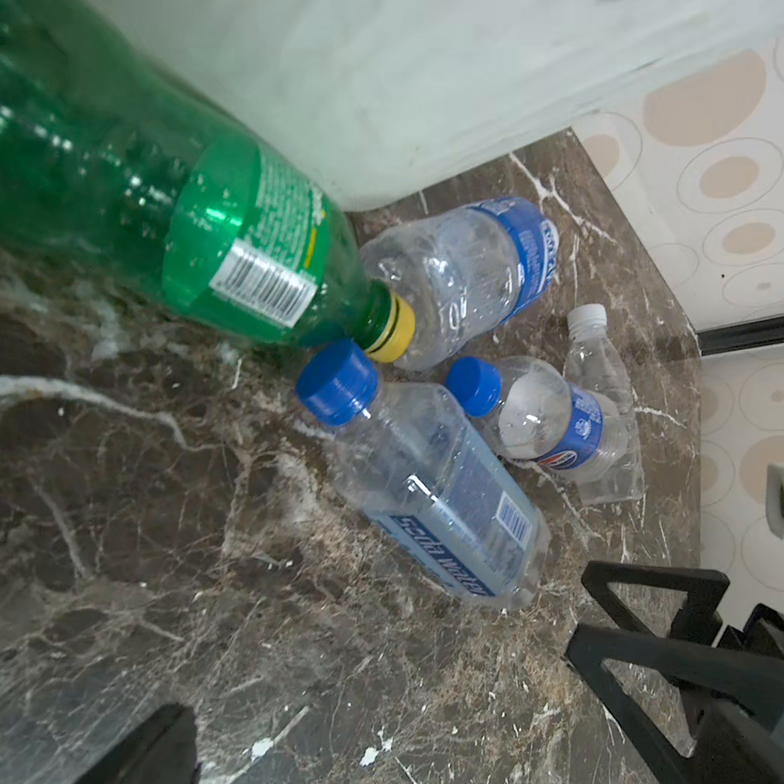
Which direction, right or left, in the camera's frame, would you tell someone to slide the gripper so it sits level with the green bottle at pixel (64, 147) side to side?
Left
Turn the image a quarter turn counterclockwise. Which of the green bottle at pixel (64, 147) or the blue-labelled bottle at pixel (416, 470) would then be further right?
The blue-labelled bottle
Rotate this picture by 180°. Which side is the green bottle at pixel (64, 147) on relative to the blue-labelled bottle at pixel (416, 470), left or right?
Right
Treated as a south-up map, would the green bottle at pixel (64, 147) lie to the south of the blue-labelled bottle at pixel (416, 470)?
Yes
